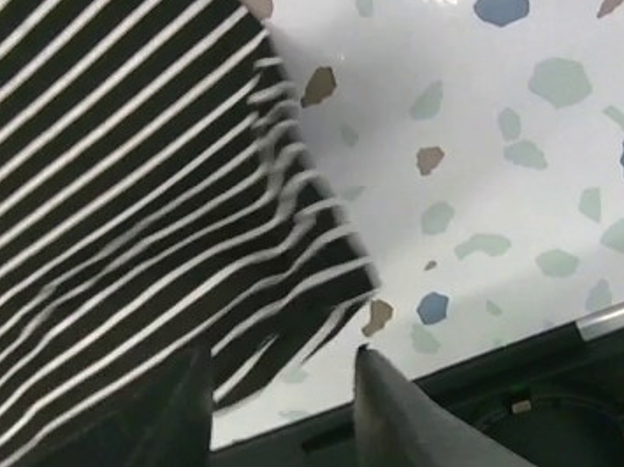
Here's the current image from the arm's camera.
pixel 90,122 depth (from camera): 23.5cm
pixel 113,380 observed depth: 27.5cm
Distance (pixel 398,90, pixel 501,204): 5.6cm
